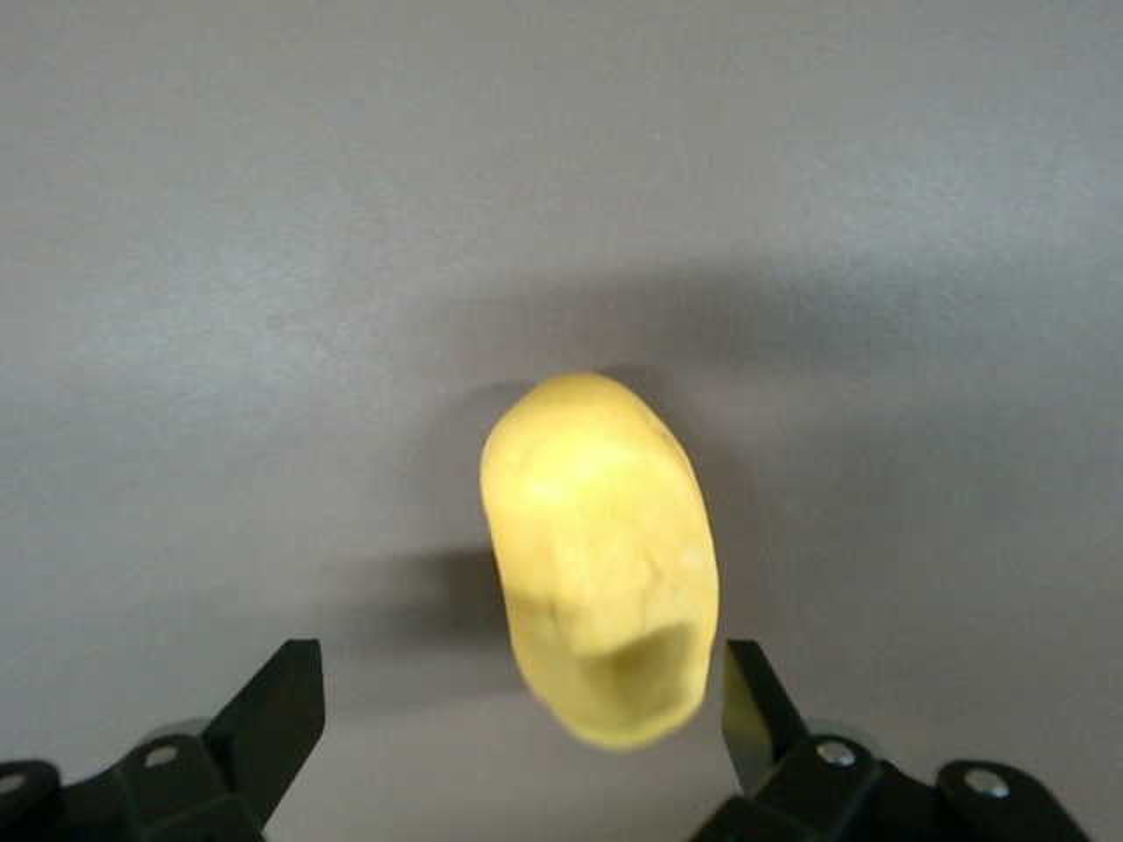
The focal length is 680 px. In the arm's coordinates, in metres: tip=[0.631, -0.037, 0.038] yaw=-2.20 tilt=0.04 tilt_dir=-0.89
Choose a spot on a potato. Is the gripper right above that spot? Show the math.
Potato: at (593, 507)
Where the gripper would land: (524, 685)
Gap right in the image ≈ 0.017 m
Gap up in the image ≈ 0.046 m
Image right, in the arm's axes = (cos(yaw), sin(yaw)) = (cos(-2.20), sin(-2.20)) = (-0.589, -0.808)
Image up, in the arm's axes = (-sin(yaw), cos(yaw)) = (0.808, -0.589)
Move = gap right × image right + gap up × image up = 0.017 × (-0.589, -0.808) + 0.046 × (0.808, -0.589) = (0.027, -0.041) m
New position = tip + move = (0.631, -0.037) + (0.027, -0.041) = (0.658, -0.078) m
Length of the move = √(0.027² + (-0.041)²) = 0.049 m
Lined up (within 0.02 m)? 0.049 ≥ 0.02, so no
